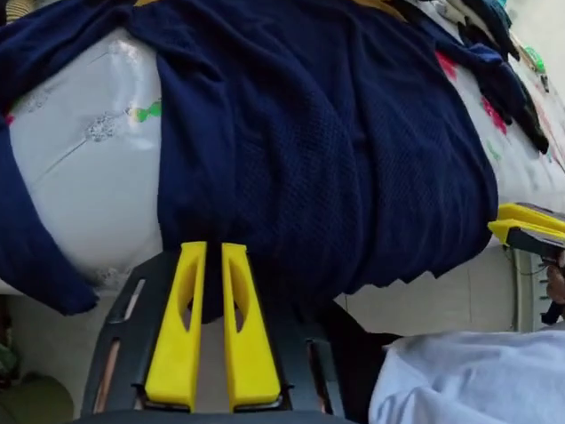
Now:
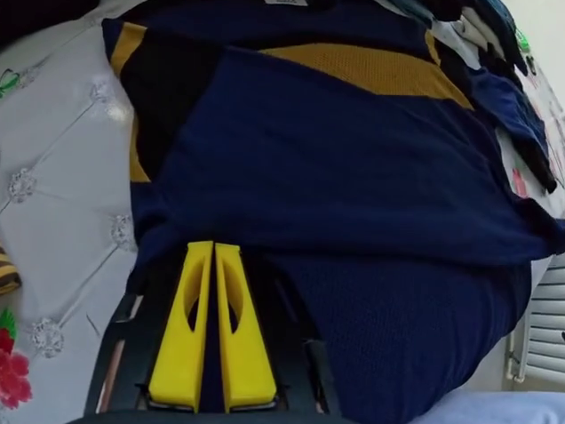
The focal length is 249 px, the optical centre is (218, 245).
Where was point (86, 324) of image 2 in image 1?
[69, 86]
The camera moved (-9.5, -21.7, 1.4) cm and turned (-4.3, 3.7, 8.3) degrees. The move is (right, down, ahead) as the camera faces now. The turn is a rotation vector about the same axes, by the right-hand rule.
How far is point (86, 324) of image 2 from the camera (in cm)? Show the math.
Match in image 1: (69, 86)
Lens distortion: too large to triangulate
Depth by eye ≈ 16.7 cm
